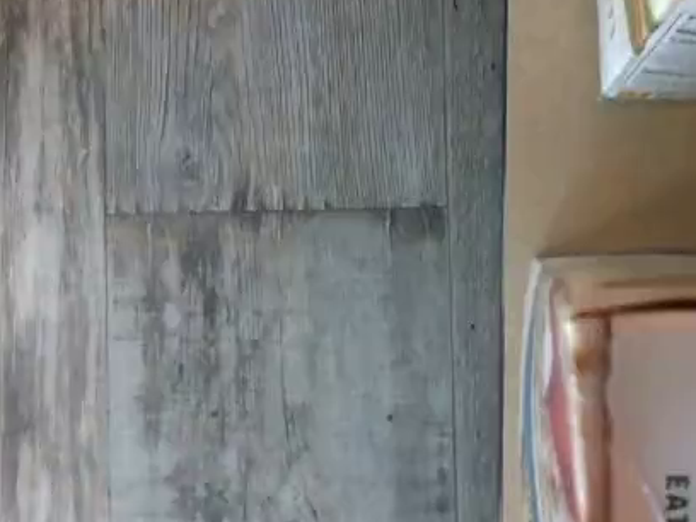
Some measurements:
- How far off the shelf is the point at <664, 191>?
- 0.000 m
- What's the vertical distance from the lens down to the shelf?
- 0.314 m
